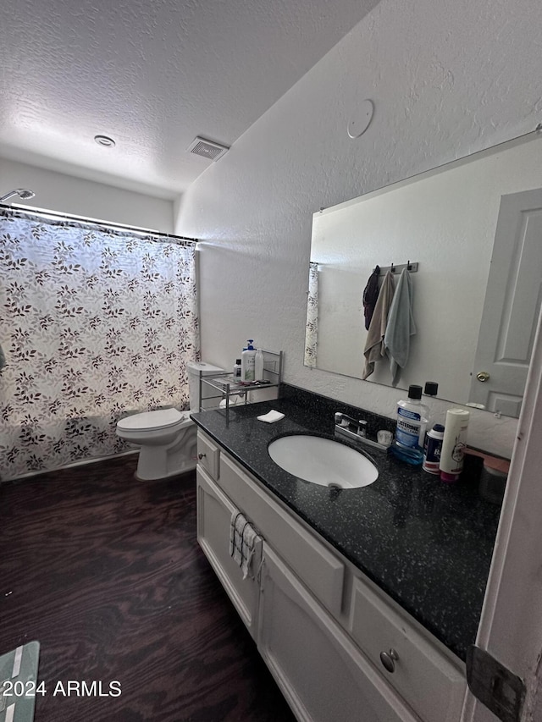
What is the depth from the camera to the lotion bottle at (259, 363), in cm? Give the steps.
Edge pixels: (259, 348), (258, 381)
True size parallel to the image plane ~ 19.1 cm
Size in pixels = sqrt((259 - 258)**2 + (381 - 348)**2) = 33 px
Focal length ~ 290 px
Depth = focal length * true size / size in pixels = 290 * 19.1 / 33 = 167.8 cm
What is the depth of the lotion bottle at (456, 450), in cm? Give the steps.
Edge pixels: (459, 409), (449, 482)
True size parallel to the image plane ~ 22.1 cm
Size in pixels = sqrt((459 - 449)**2 + (482 - 409)**2) = 74 px
Depth = focal length * true size / size in pixels = 290 * 22.1 / 74 = 86.6 cm
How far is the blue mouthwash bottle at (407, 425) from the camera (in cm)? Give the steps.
Edge pixels: (417, 385), (406, 463)
True size parallel to the image plane ~ 26.7 cm
Size in pixels = sqrt((417 - 406)**2 + (463 - 385)**2) = 79 px
Depth = focal length * true size / size in pixels = 290 * 26.7 / 79 = 98.0 cm
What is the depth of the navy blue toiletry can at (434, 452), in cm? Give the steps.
Edge pixels: (436, 423), (430, 473)
True size parallel to the image plane ~ 15.8 cm
Size in pixels = sqrt((436 - 430)**2 + (473 - 423)**2) = 50 px
Depth = focal length * true size / size in pixels = 290 * 15.8 / 50 = 91.6 cm
